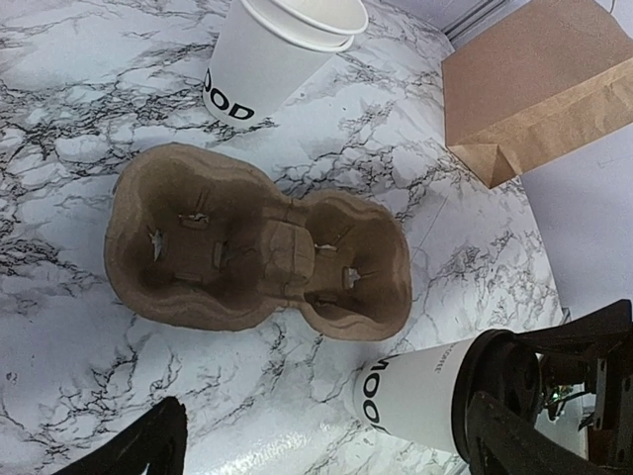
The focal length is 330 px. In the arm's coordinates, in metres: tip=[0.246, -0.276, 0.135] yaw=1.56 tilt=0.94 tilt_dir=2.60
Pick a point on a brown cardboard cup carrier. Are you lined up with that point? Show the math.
Brown cardboard cup carrier: pixel (210, 249)
Going straight down, the gripper lands at: (213, 384)
Gap right in the image ≈ -0.008 m
Gap up in the image ≈ 0.088 m
Image right, in the arm's axes = (cos(yaw), sin(yaw)) = (cos(1.56), sin(1.56)) = (0.011, 1.000)
Image up, in the arm's axes = (-sin(yaw), cos(yaw)) = (-1.000, 0.011)
Move = gap right × image right + gap up × image up = -0.008 × (0.011, 1.000) + 0.088 × (-1.000, 0.011) = (-0.088, -0.007) m
Goal = tip + move = (0.246, -0.276) + (-0.088, -0.007) = (0.158, -0.283) m
Distance to move = √((-0.088)² + (-0.007)²) = 0.088 m
Lined up (within 0.02 m)? 0.088 ≥ 0.02, so no
